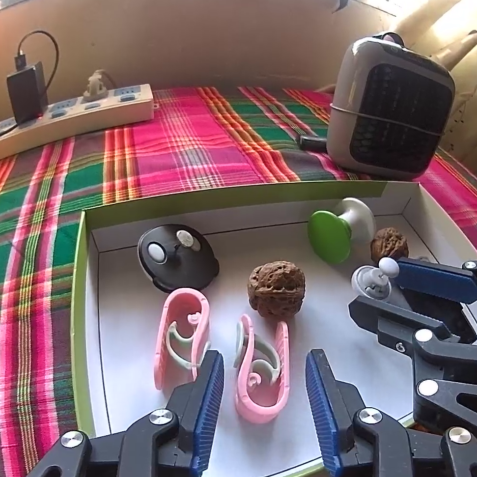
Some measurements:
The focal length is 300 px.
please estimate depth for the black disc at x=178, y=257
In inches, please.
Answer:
Around 5.8 in
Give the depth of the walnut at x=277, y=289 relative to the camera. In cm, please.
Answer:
Around 14.1 cm
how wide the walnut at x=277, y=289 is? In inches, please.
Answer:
Around 1.1 in
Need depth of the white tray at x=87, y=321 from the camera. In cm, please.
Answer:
Around 11.9 cm
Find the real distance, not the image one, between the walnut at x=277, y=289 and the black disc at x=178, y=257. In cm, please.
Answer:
Around 5.2 cm
